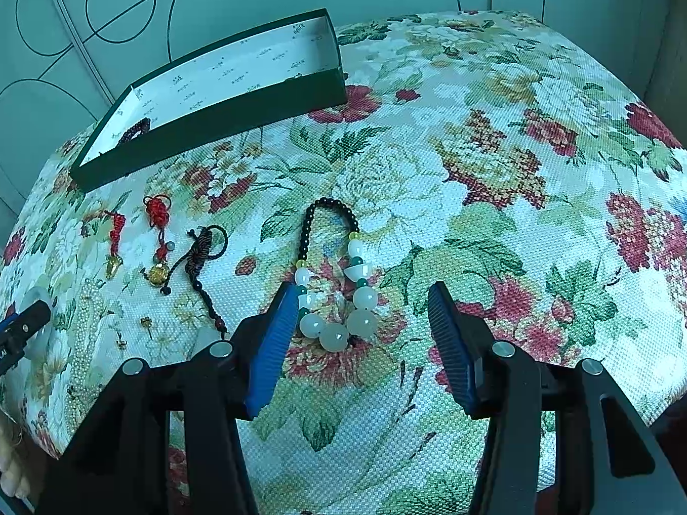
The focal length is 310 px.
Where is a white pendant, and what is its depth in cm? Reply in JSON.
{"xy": [362, 323], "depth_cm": 13.4}
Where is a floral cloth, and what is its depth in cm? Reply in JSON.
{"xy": [494, 165], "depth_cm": 19.1}
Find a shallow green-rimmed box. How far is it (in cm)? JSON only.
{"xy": [275, 71], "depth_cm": 32.1}
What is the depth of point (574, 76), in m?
0.250
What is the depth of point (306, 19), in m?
0.362
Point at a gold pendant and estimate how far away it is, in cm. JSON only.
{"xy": [114, 261], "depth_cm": 18.3}
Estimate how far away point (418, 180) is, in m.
0.191
